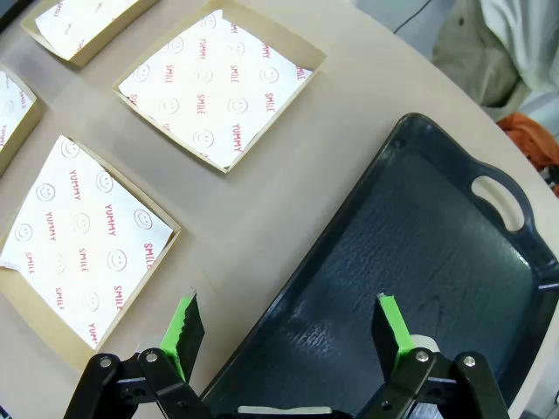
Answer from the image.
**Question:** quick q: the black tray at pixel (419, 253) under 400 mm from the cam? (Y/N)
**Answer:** Y

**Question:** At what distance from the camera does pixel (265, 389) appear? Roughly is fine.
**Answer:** 228 mm

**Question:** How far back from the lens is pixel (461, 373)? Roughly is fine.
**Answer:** 83 mm

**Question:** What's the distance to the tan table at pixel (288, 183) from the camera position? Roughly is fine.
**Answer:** 261 mm

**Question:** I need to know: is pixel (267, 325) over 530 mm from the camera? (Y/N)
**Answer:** N

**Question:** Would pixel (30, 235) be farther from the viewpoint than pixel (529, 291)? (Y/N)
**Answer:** N

